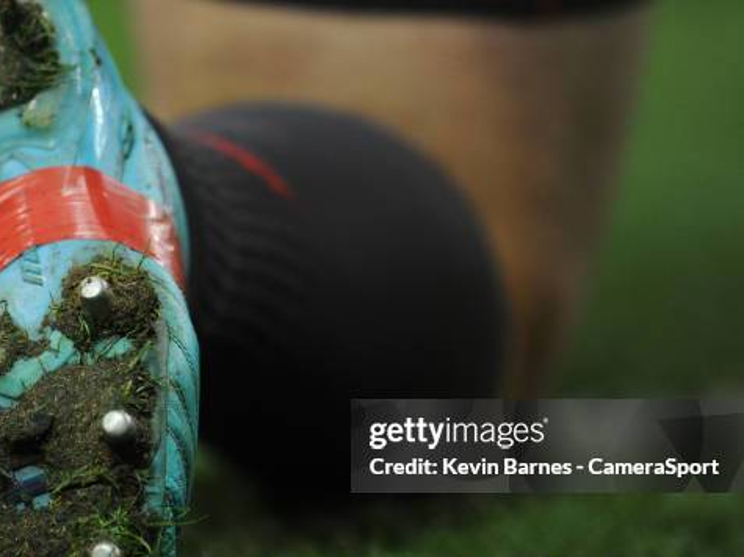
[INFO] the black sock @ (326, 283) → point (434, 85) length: 8.4in
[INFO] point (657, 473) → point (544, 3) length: 11.0in
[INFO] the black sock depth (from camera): 31.1in
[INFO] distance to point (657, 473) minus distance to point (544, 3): -8.1in
